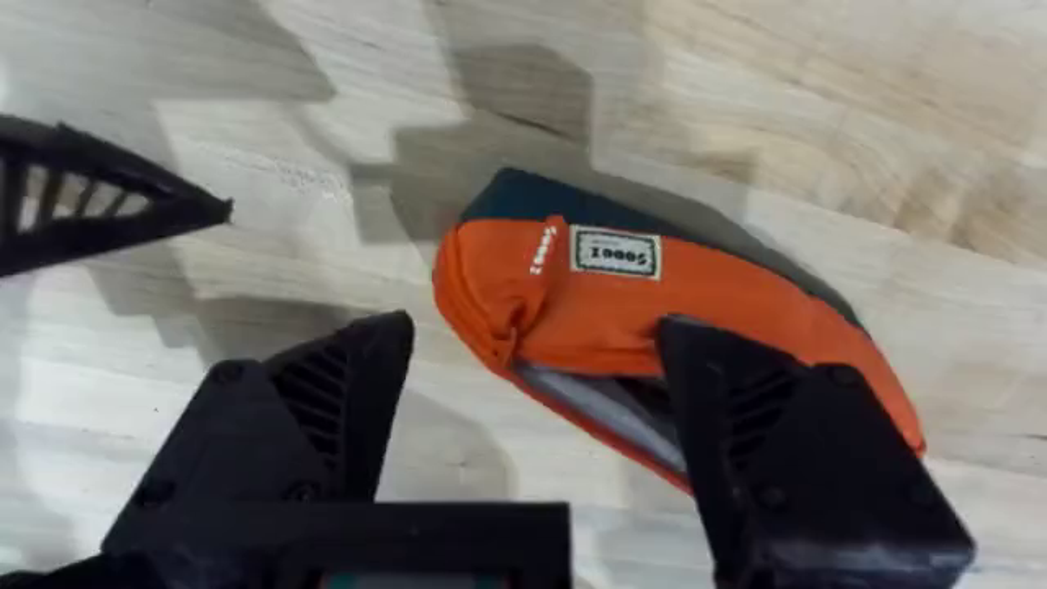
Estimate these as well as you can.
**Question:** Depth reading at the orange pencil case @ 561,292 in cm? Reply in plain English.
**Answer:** 22.1 centimetres.

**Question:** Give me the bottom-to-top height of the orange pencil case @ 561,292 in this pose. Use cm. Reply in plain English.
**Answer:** Its top is 10.3 centimetres up.

